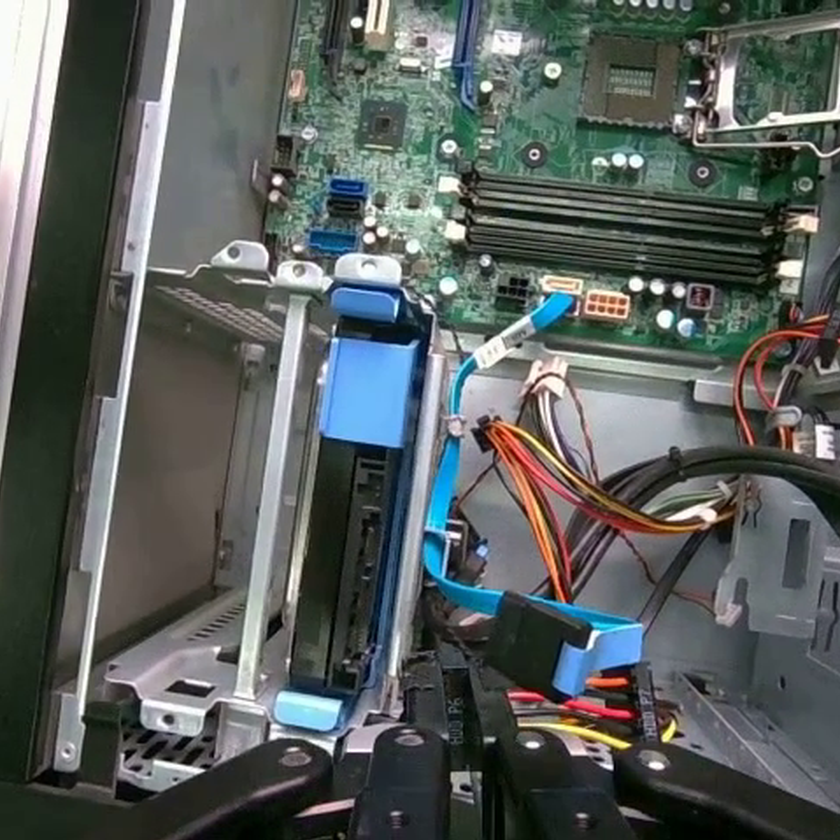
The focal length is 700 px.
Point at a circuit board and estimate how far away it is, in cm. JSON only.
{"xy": [386, 113], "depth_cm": 32.9}
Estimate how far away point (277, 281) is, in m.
0.183
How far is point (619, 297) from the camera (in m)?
0.306
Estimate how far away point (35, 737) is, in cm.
17.2
